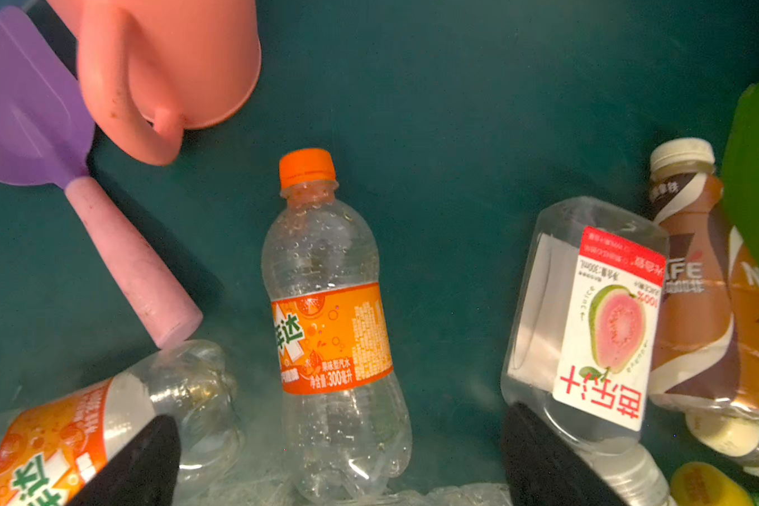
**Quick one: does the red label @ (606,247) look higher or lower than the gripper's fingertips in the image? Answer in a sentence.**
In the image, the red label @ (606,247) appears higher than the gripper's fingertips.

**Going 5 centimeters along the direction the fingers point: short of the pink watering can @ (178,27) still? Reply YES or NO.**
YES

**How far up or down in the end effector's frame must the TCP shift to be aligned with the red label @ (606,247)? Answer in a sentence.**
The up/down move of the end effector in its own frame that lines it up with the red label @ (606,247) is 2.3 centimeters down.

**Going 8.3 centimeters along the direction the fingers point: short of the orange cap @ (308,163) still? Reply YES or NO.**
YES

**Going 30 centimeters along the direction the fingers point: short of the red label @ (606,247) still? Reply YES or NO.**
NO

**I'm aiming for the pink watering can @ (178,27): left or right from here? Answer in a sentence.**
The pink watering can @ (178,27) is positioned to the gripper's left.

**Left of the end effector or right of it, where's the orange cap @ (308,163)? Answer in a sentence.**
Relative to the gripper, the orange cap @ (308,163) is on the left.

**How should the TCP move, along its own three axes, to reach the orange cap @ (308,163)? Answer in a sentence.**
The fingertips will meet the orange cap @ (308,163) after a gripper-frame move of 1.1 centimeters to the left, 2.1 centimeters up and 12.9 centimeters forward.

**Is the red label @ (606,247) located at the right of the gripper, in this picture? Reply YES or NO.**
YES

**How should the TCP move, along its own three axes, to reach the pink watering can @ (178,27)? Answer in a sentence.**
In the end effector's own frame, reaching the pink watering can @ (178,27) takes a move of 6.0 centimeters to the left, 8.3 centimeters up and 10.6 centimeters forward.

